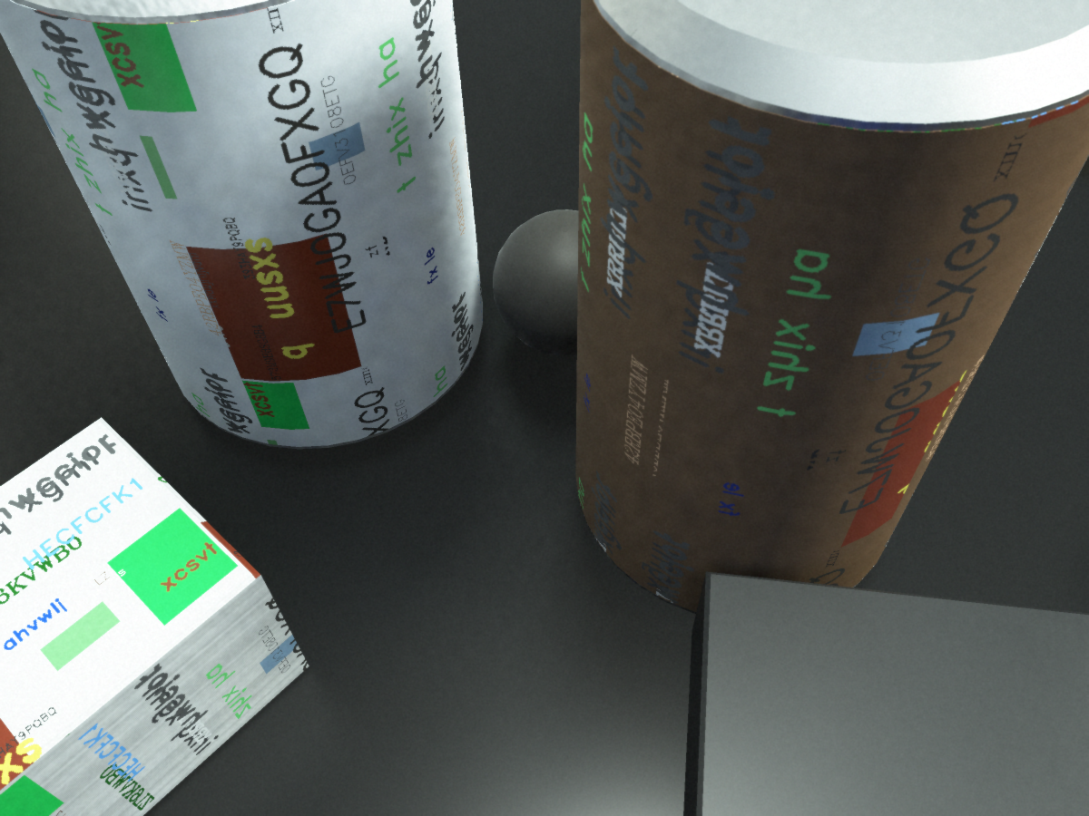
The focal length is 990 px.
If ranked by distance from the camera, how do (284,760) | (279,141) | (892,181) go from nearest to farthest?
(892,181) < (279,141) < (284,760)

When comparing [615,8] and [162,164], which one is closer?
[615,8]

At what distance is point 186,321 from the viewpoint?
0.612 ft

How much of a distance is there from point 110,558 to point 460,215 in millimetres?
91

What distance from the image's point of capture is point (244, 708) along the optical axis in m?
0.179

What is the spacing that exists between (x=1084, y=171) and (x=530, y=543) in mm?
188

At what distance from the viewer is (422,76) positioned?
164 mm

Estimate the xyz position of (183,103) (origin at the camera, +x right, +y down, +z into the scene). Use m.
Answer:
(-0.053, -0.044, 0.145)

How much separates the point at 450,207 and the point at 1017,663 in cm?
12.7

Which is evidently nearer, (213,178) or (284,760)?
(213,178)

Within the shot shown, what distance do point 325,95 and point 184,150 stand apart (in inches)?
0.91

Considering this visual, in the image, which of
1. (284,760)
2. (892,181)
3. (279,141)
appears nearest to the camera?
(892,181)

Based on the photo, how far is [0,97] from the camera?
0.986 ft

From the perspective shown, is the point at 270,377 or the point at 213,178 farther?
the point at 270,377

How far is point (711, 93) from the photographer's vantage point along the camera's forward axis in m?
0.103

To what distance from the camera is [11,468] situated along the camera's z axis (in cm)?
21.8

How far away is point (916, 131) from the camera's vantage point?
0.099 m

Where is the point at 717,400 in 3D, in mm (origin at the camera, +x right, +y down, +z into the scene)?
(24, -1, 139)

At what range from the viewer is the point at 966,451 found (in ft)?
0.709

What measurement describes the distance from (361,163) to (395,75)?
0.015 metres

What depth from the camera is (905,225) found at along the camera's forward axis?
0.108 metres

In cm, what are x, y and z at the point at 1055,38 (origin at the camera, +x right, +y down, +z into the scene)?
(5.1, -3.7, 9.9)

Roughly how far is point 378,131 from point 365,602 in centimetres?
9.1
